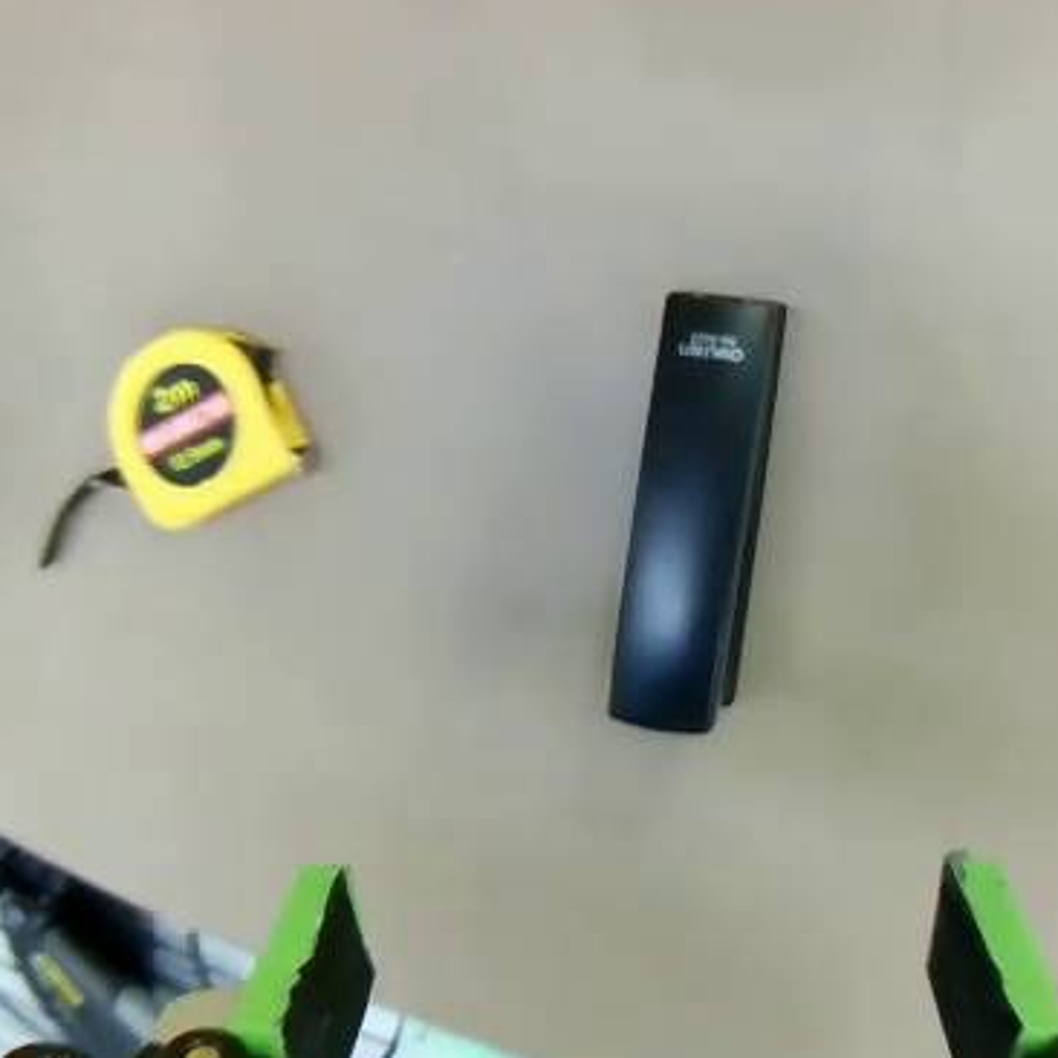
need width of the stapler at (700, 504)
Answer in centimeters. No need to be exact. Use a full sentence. The physical width of the stapler at (700, 504) comes out to 3 cm.
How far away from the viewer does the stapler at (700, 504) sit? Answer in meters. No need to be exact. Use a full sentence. The distance from the camera to the stapler at (700, 504) is 0.26 m.
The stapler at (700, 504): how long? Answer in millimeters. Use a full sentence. At its longest, the stapler at (700, 504) measures roughly 110 mm.
